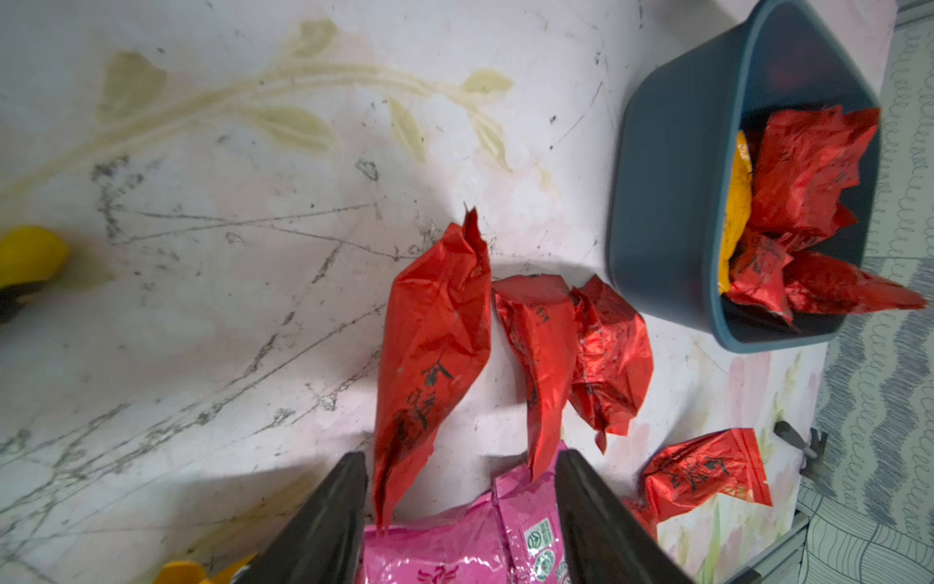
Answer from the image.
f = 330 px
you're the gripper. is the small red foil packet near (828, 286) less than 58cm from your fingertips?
yes
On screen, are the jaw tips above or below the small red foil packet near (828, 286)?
below
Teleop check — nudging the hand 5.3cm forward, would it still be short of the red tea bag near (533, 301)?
yes
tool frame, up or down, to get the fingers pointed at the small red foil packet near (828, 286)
down
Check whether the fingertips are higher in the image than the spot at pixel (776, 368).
no
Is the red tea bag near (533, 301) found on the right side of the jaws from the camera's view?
yes
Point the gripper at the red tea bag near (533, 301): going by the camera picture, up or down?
up
